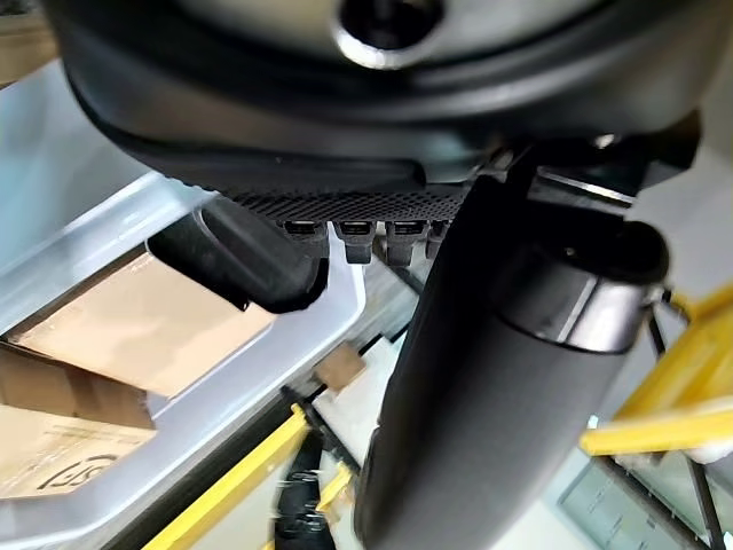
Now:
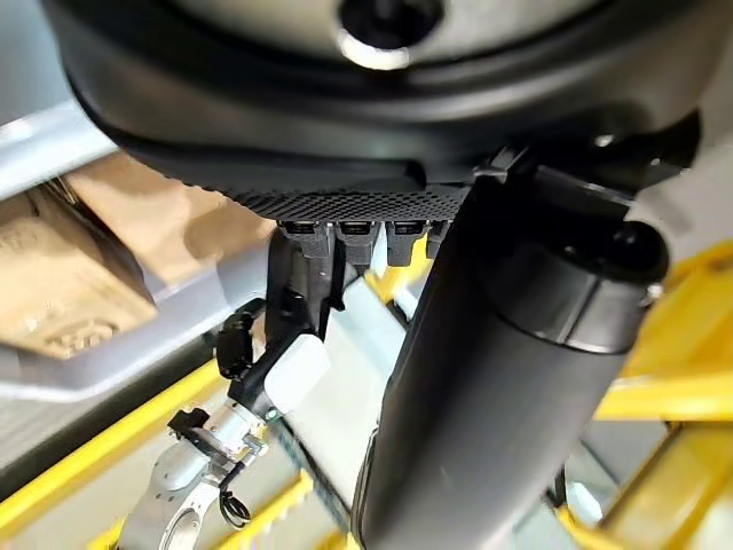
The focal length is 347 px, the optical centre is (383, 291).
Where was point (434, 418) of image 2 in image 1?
on the gripper
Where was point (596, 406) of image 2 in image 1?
on the gripper
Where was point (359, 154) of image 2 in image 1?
on the gripper
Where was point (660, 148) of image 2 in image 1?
on the gripper
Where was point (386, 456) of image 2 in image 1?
on the gripper
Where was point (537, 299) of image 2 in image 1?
on the gripper
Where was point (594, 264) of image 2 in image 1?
on the gripper
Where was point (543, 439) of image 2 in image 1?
on the gripper
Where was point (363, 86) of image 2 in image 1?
on the gripper
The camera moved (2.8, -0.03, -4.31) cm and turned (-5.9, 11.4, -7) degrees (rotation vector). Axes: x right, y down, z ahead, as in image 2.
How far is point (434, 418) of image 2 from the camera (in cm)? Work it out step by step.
In image 1: it moves with the camera, so can't triangulate
Depth ~ 6.9 cm
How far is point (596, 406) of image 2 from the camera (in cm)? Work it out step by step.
In image 1: it moves with the camera, so can't triangulate
Depth ~ 6.5 cm
